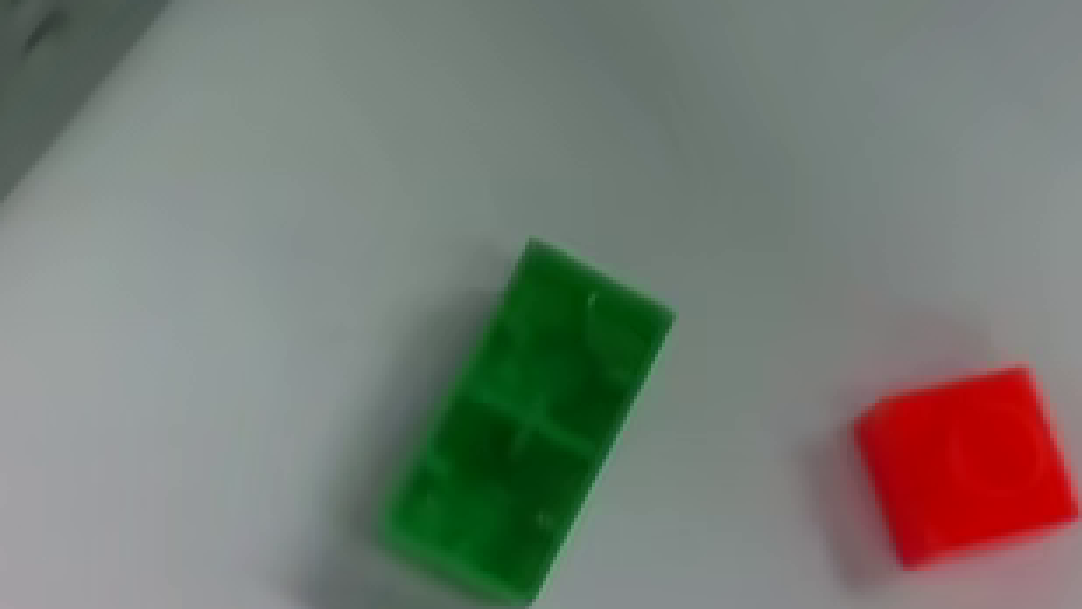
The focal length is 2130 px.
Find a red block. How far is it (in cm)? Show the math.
Location: (968, 470)
Edges: (875, 495), (1051, 436)
Size in pixels = √((1051 − 875)² + (495 − 436)²) = 186 px
True size ≈ 1.7 cm
Distance from the camera = focal length × true size / size in pixels = 2130 × 1.7 / 186 = 19.5 cm
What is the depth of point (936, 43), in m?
0.22
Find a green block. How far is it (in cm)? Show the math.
Location: (484, 505)
Edges: (446, 580), (608, 278)
Size in pixels = √((608 − 446)² + (580 − 278)²) = 343 px
True size ≈ 3.2 cm
Distance from the camera = focal length × true size / size in pixels = 2130 × 3.2 / 343 = 19.9 cm
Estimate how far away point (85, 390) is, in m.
0.20
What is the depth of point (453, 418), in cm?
19.8
